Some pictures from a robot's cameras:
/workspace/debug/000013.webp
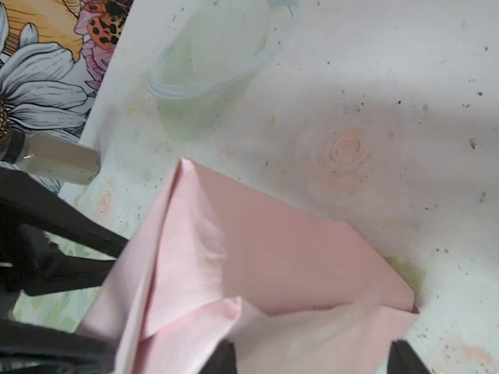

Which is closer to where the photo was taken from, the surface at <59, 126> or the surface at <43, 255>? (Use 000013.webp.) The surface at <43, 255>.
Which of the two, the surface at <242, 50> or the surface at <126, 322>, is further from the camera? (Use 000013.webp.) the surface at <242, 50>
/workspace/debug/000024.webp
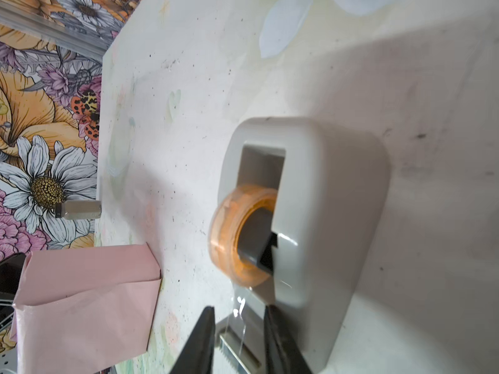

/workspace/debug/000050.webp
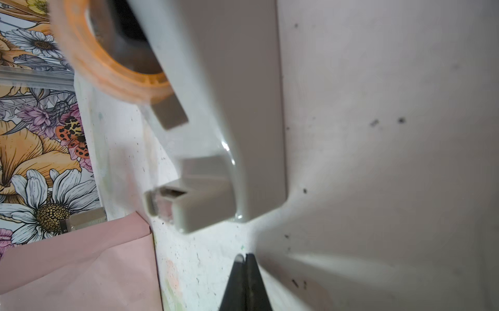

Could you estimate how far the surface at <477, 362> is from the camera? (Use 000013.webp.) I'd estimate 15.4 cm.
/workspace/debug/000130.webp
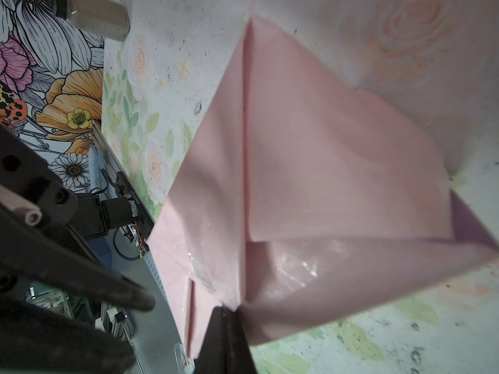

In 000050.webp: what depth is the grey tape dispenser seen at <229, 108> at Close to 5.2 cm.
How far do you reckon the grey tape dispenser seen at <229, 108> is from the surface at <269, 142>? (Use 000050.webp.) Roughly 2.0 cm.
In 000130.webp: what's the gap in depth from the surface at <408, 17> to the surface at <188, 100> The surface at <188, 100> is farther by 14.5 cm.
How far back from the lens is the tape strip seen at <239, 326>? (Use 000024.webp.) 10.7 cm, roughly.
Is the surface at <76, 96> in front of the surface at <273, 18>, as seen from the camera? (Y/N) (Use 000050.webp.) N.
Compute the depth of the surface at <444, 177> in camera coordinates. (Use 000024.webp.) It's 8.1 cm away.
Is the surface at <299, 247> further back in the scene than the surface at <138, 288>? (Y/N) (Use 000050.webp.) N.
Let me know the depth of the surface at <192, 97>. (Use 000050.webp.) Close to 5.1 cm.
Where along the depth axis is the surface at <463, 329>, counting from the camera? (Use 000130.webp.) About 15.1 cm.
